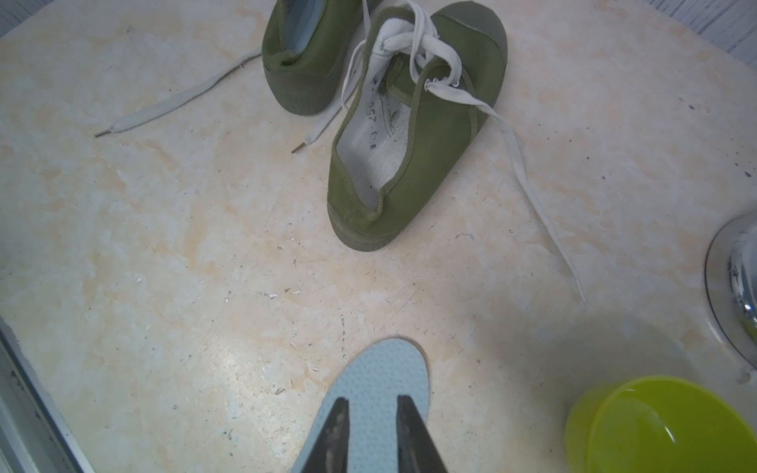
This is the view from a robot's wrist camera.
Project the fingertip-to-grey-blue insole at column 298, row 40 vector onto the approach axis: how long is it? No need to be exact. Say it as you would aloud.
=> Two hundred thirty-seven millimetres
Project the fingertip-to-lime bowl at column 645, row 424 vector onto the approach axis: how long is it? No need to be exact. Say it as you would aloud.
=> Sixty-five millimetres
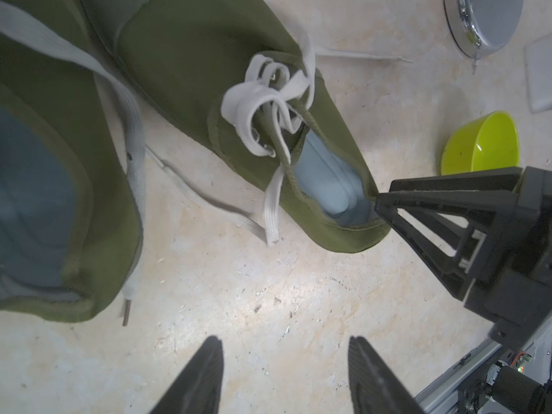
Project the fingertip-to-lime green bowl at column 495, row 144 vector onto the approach axis: how long is it? No need to be exact. Say it as you would aloud.
=> Two hundred fifty-five millimetres
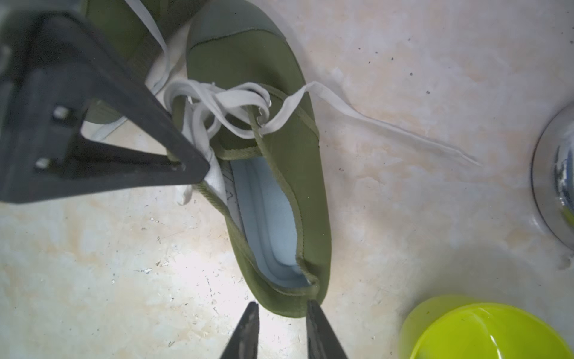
Project the fingertip-to-yellow-green cup at column 455, row 327 vector onto the approach axis: how long is it? No need to be exact. Say it as you would aloud.
=> Forty-six millimetres
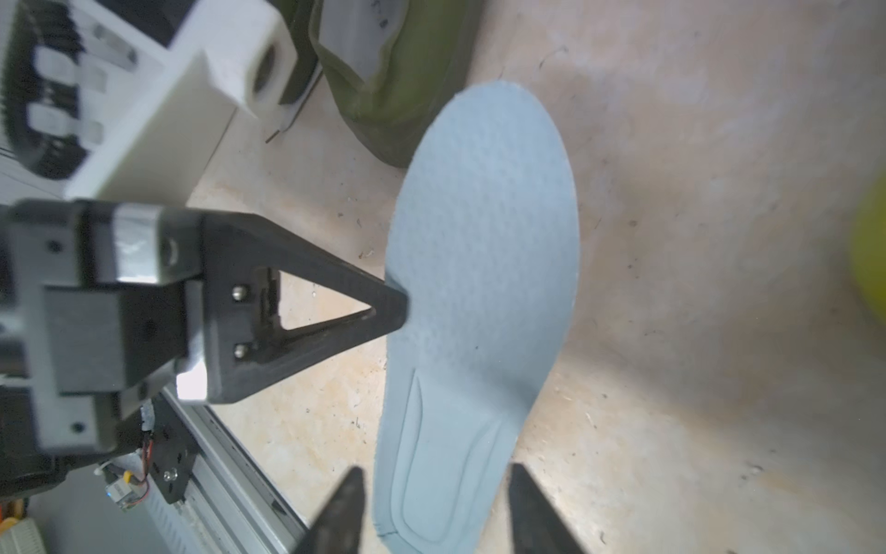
Project the fingertip-to-light-blue insole at column 481, row 260 vector onto the approach axis: how long is it? No need to be exact. Say it as you would aloud.
=> Fifty-two millimetres
